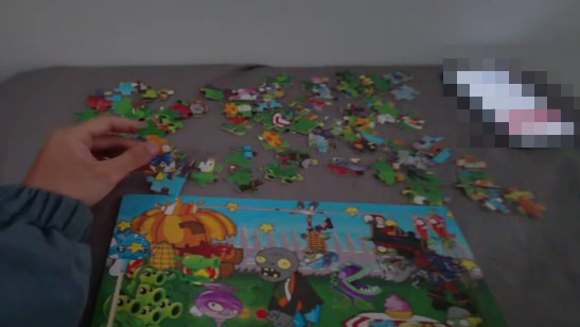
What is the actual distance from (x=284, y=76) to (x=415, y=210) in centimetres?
26.7

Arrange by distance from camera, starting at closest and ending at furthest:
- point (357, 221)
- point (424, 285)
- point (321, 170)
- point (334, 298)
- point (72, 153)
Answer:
point (72, 153) < point (334, 298) < point (424, 285) < point (357, 221) < point (321, 170)

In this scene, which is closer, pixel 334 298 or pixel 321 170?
pixel 334 298

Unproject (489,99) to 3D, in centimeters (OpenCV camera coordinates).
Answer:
(22.6, -9.6, 50.3)

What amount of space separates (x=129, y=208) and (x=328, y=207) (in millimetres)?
182

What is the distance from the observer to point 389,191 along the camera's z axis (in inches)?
14.28

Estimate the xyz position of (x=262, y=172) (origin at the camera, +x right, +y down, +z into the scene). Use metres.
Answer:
(-0.027, 0.013, 0.342)

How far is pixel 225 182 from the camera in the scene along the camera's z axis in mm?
323

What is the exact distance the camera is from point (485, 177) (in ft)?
1.33

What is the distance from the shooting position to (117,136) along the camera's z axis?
26.7cm

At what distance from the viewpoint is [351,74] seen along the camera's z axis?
19.53 inches

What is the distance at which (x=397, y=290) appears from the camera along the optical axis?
279mm

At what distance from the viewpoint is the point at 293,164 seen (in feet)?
1.18

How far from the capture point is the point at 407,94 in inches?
19.26

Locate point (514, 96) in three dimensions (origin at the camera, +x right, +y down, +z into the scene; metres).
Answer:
(0.245, -0.096, 0.494)

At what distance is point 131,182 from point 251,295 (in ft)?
0.56

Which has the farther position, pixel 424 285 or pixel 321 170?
pixel 321 170

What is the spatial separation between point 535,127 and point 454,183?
0.16m

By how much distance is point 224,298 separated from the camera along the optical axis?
23.3 centimetres

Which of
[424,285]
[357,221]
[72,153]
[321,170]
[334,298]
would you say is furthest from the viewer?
[321,170]

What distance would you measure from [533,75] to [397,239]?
12.69 inches

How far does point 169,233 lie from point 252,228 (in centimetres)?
7.2

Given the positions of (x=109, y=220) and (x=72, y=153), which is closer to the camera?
(x=72, y=153)
